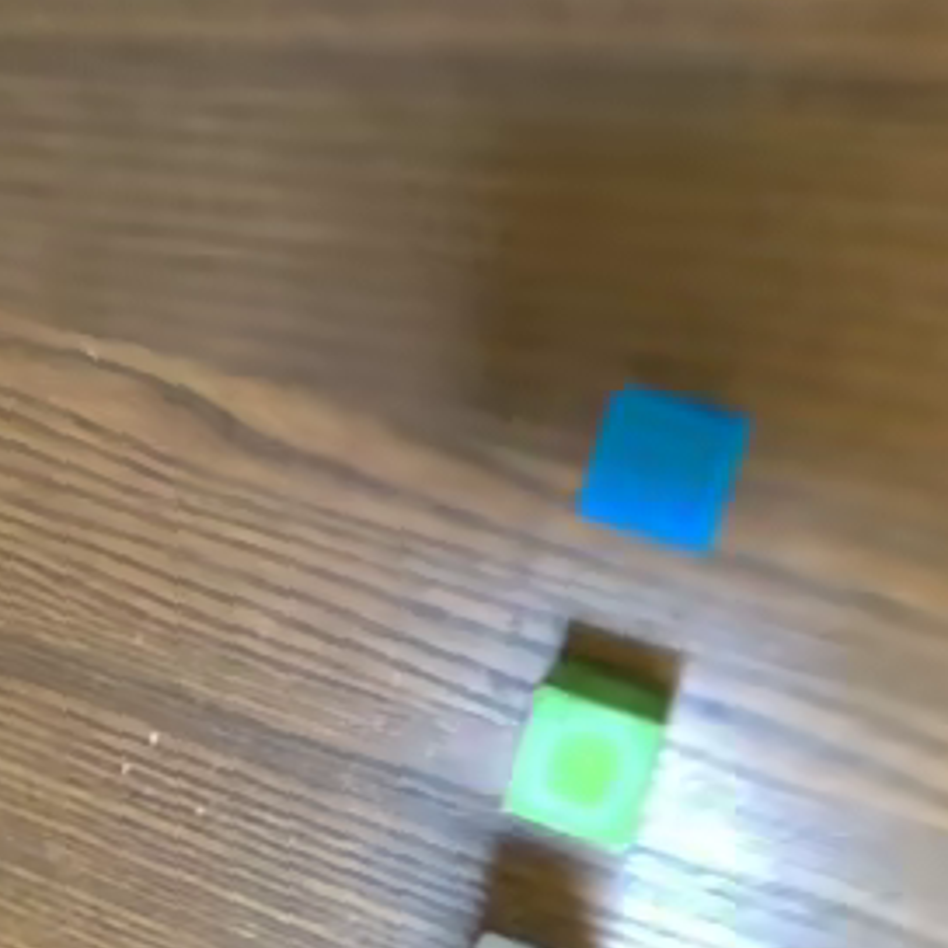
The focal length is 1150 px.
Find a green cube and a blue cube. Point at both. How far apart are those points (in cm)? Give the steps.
Green cube: at (594, 737), depth ≈ 22.4 cm
Blue cube: at (670, 440), depth ≈ 21.9 cm
Offset in the image plane ≈ 6.0 cm
Depth offset = 22.4 - 21.9 = 0.5 cm
Distance = √(offset in the image plane² + depth offset²) = √(6.0² + 0.5²) = 6.0 cm
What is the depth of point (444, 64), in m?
0.254
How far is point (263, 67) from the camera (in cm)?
26.2
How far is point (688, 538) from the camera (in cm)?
21.9
